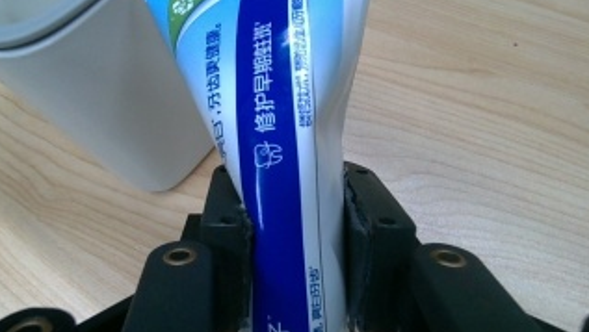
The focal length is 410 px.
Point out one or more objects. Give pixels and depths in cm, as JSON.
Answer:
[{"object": "blue-and-white toothpaste tube", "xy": [279, 143], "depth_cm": 7.8}]

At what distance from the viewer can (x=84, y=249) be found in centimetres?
19.0

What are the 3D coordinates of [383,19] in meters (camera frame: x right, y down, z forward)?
(0.050, -0.084, 0.239)

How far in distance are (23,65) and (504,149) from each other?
20.1cm

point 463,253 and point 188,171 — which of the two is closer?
point 463,253

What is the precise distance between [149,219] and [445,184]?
144mm

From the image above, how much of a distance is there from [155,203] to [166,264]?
0.459ft

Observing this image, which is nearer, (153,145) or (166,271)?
(166,271)

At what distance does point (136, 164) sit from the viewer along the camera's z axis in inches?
6.58

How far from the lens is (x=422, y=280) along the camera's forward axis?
6.9 cm

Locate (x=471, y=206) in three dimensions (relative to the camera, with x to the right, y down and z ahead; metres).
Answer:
(0.080, 0.019, 0.192)

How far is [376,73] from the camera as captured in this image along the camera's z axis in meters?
0.224

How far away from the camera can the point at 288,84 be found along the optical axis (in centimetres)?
7.8

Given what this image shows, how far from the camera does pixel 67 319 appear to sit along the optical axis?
0.058 m

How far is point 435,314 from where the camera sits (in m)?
0.064

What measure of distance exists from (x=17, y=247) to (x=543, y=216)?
252mm

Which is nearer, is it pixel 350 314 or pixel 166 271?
pixel 166 271

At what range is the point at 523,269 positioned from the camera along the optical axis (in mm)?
179
